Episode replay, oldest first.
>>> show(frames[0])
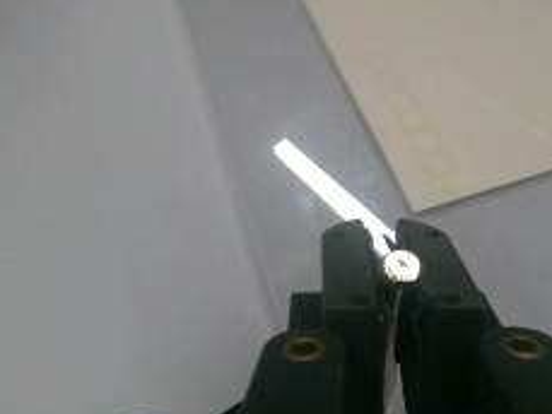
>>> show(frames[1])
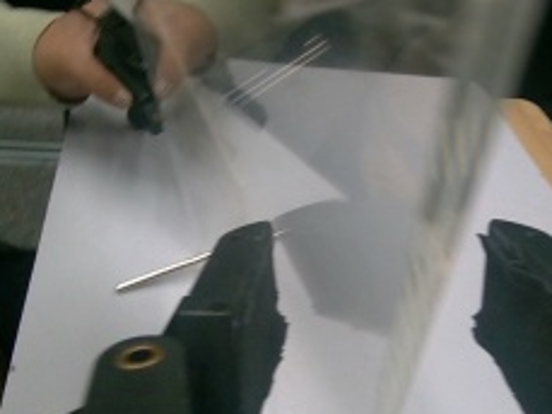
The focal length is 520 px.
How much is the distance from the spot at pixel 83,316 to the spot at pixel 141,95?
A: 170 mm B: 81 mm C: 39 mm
A

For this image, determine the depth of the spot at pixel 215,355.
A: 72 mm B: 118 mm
A

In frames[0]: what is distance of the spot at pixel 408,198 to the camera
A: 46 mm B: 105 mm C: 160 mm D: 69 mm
C

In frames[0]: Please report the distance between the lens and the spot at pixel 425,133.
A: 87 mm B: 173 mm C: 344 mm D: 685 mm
B

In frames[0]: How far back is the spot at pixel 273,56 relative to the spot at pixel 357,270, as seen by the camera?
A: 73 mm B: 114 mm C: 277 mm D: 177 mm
B

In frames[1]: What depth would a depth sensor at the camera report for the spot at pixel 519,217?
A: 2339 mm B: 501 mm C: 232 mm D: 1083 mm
B

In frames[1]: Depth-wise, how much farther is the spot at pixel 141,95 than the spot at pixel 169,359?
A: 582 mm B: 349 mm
B

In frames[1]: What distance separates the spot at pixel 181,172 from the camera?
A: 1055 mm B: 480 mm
B

